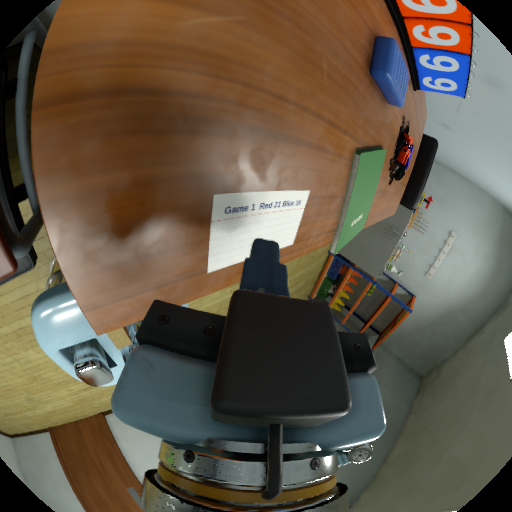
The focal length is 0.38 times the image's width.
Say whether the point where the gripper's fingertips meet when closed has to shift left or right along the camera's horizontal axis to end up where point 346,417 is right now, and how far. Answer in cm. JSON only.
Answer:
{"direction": "right", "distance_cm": 2.3}

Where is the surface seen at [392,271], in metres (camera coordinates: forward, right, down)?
(2.327, 1.949, 0.221)

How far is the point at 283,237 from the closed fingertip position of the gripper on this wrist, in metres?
0.084

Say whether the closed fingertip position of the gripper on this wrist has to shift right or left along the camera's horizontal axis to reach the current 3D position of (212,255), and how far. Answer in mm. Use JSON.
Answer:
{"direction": "left", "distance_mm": 45}

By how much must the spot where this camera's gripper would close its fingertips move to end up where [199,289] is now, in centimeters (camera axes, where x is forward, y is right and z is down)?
(2.8, -6.2, 3.5)

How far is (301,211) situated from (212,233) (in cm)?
12.1

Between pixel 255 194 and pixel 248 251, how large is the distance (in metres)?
0.063

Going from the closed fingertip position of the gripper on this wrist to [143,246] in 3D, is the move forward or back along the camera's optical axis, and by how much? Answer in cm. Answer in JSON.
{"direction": "back", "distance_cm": 3.6}

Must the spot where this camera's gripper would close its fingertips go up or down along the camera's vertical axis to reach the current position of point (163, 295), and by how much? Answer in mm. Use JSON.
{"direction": "down", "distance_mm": 37}

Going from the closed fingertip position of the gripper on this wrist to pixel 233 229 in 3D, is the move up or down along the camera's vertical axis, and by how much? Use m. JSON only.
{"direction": "up", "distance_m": 0.022}

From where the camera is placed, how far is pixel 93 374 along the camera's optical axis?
33.0 cm

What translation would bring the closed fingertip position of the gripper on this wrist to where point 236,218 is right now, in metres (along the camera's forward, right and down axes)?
(0.009, -0.023, -0.031)

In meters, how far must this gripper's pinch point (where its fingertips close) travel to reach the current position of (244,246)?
0.042

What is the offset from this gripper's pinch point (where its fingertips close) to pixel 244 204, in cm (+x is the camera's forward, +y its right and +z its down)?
(0.6, -1.6, -4.2)

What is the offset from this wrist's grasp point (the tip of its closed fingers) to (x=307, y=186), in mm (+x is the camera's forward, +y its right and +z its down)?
(52, 53, -78)

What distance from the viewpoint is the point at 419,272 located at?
2089mm

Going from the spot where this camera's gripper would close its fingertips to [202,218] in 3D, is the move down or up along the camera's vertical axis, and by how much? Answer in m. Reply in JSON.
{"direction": "up", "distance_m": 0.027}

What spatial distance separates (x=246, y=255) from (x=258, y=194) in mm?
67

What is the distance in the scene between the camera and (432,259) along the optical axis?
6.229 ft

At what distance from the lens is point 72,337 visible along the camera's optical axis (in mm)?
308
